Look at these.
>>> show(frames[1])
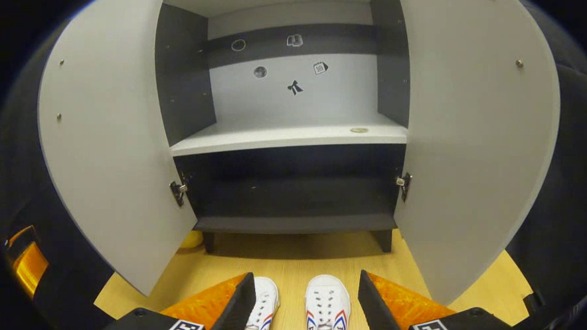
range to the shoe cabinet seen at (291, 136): 370 mm
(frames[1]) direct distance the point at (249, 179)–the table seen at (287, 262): 309 mm
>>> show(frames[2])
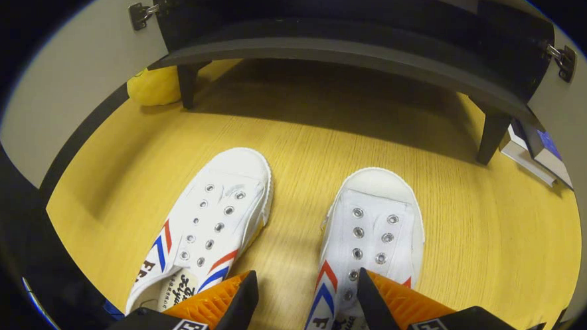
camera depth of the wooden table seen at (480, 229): 152 mm
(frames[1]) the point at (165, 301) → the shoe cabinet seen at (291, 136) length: 492 mm
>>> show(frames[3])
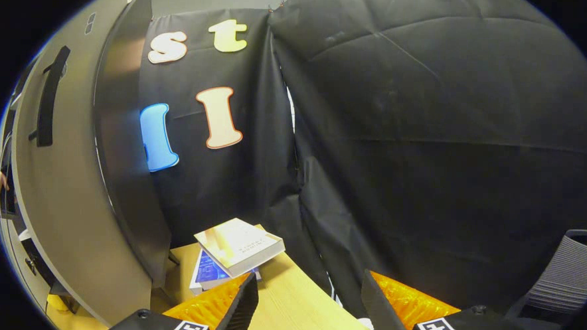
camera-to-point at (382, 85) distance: 516 mm
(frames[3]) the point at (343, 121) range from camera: 708 mm
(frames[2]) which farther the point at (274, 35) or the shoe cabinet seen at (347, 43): The point at (274, 35)
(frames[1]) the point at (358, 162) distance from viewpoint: 614 mm
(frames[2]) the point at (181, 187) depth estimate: 214 mm
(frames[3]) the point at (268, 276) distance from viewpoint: 482 mm
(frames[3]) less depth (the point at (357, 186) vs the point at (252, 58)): The point at (357, 186)
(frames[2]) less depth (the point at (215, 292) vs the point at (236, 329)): The point at (236, 329)
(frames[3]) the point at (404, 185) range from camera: 545 mm
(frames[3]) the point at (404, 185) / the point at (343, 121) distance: 322 mm
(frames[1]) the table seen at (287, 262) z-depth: 440 mm
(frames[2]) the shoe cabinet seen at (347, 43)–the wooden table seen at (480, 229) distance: 261 mm
